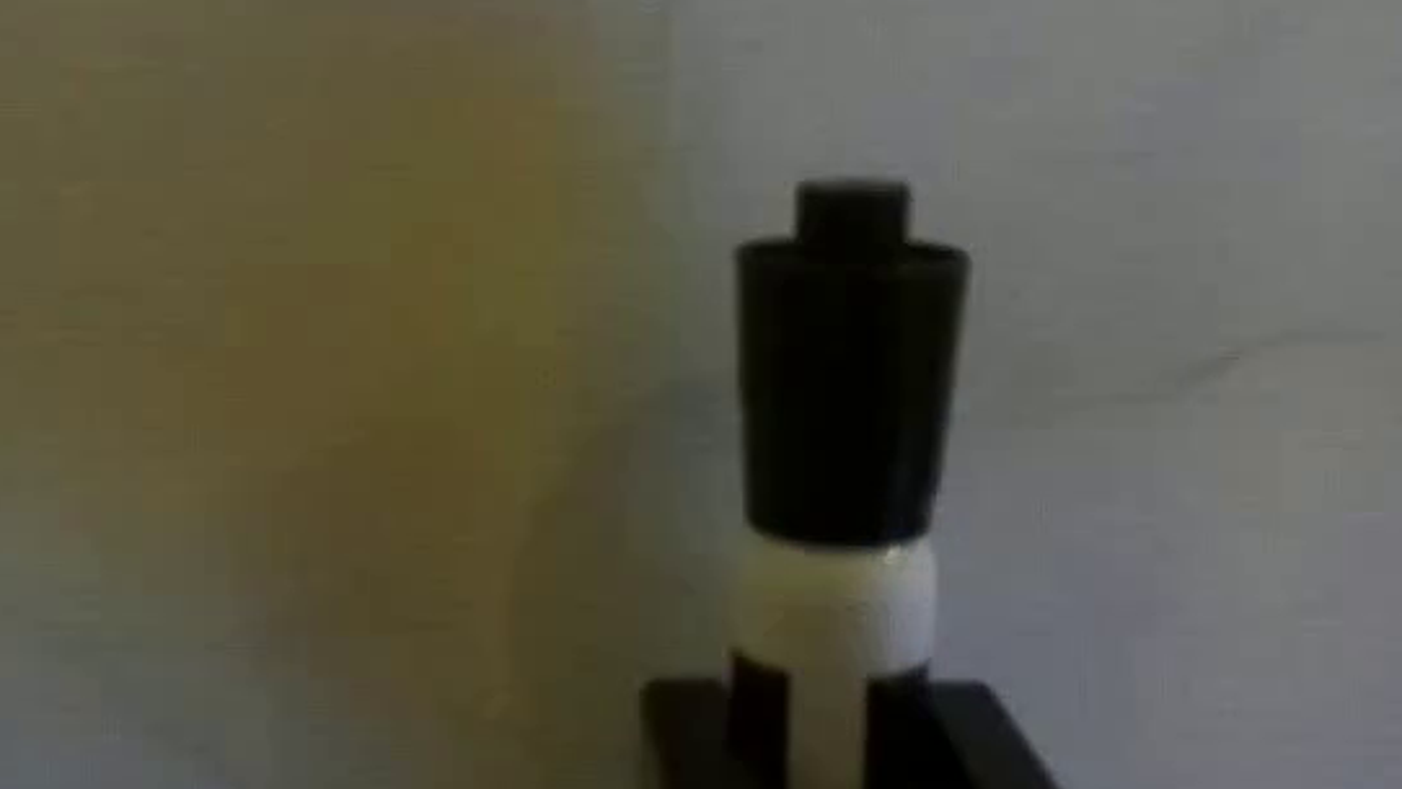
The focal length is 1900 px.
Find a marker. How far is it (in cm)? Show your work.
Pixel: (847, 291)
Opposite edges: (736, 615), (936, 619)
Apparent span = sqrt((936 - 736)^2 + (619 - 615)^2) = 200 px
Actual span: about 1.6 cm
Depth = focal length * actual span / apparent span = 1900 * 1.6 / 200 = 15.2 cm
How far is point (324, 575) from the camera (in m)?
0.175
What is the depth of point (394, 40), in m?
0.163
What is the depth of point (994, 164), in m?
0.169
